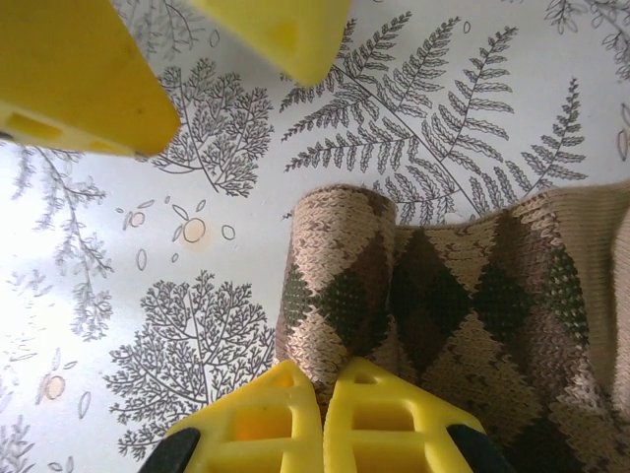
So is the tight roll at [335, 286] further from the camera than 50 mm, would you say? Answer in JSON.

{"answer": true}

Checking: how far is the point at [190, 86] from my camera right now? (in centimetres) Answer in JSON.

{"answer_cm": 16.1}

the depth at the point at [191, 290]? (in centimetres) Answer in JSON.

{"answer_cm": 13.1}

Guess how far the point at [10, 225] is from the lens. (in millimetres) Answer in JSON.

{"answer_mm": 162}

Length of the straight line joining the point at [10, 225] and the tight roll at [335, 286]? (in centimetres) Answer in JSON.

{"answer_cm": 15.7}

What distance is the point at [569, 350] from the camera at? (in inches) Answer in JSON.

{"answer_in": 3.2}

